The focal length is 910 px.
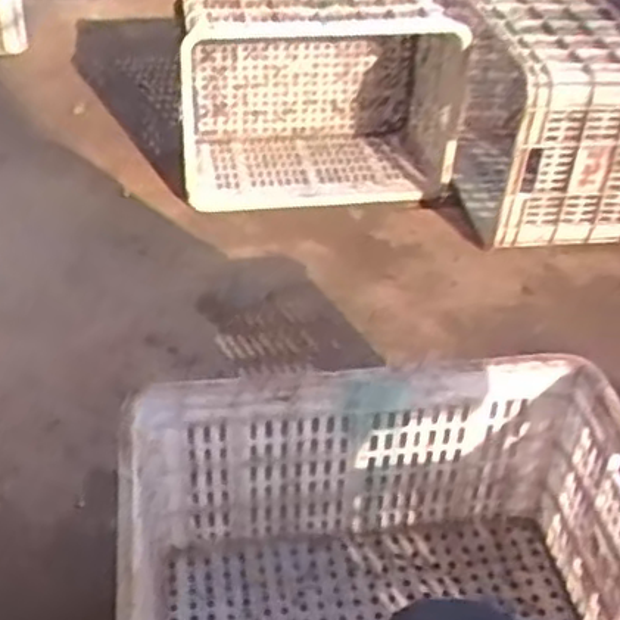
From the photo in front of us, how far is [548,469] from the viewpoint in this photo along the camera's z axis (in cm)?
109.6

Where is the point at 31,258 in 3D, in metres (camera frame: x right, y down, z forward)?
(-0.458, -0.085, 1.493)

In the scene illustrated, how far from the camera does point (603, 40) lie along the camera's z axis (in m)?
1.583

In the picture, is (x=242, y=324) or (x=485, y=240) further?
(x=485, y=240)

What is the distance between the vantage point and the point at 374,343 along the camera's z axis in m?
1.461

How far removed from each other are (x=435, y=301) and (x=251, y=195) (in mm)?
459

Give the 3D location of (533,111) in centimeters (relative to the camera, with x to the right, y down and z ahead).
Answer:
(35.2, -31.3, 145.3)

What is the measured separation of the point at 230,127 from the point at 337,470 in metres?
1.011

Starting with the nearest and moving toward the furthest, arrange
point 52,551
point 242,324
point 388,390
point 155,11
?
point 388,390
point 52,551
point 242,324
point 155,11

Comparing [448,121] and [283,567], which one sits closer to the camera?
[283,567]

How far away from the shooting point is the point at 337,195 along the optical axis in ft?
5.832

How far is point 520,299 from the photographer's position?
5.121 ft

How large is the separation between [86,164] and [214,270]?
43.4 cm

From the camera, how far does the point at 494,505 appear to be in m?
1.123

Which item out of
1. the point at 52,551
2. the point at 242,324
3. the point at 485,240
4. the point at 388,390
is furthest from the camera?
the point at 485,240

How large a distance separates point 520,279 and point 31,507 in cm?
90.2

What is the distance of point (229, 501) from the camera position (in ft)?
3.454

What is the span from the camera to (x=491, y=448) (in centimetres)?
105.7

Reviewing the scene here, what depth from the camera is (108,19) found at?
2.297 metres

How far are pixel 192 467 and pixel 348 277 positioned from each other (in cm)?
64.7

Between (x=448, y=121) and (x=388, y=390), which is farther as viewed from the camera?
(x=448, y=121)

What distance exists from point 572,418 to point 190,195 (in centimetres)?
95.9

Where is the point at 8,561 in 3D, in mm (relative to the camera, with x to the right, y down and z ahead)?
(-362, 302, 1072)
